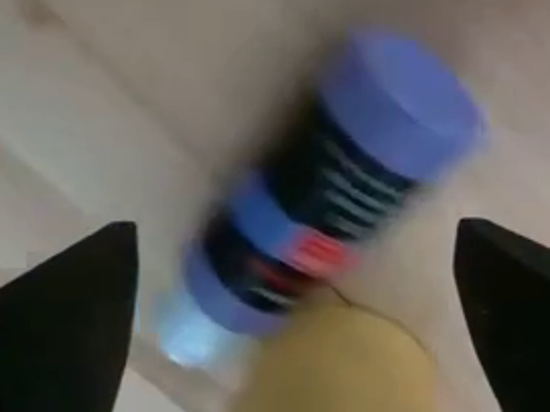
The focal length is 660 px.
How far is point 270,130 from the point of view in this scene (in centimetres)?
16.7

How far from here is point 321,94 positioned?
0.450 ft

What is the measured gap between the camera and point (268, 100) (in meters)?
0.162

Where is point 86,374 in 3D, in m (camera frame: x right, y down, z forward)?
(-0.023, 0.020, 0.081)

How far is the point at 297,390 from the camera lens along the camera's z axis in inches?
6.84

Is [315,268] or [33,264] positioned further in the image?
[33,264]

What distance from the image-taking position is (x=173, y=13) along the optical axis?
0.500 ft

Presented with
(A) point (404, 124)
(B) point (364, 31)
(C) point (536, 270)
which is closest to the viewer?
(C) point (536, 270)

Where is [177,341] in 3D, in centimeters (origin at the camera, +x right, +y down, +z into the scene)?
(-2.5, 3.5, 17.4)

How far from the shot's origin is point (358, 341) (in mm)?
187

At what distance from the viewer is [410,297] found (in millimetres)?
190

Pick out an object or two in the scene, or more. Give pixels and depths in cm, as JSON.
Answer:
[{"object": "purple bottle", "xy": [327, 206], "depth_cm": 13.8}]

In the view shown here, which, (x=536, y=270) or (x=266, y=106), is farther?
(x=266, y=106)

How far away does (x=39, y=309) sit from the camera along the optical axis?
73 mm

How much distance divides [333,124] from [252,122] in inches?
1.51

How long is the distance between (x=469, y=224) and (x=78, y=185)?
0.121 m

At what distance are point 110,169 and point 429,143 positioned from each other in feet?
0.312

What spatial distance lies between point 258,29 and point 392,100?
0.042 metres
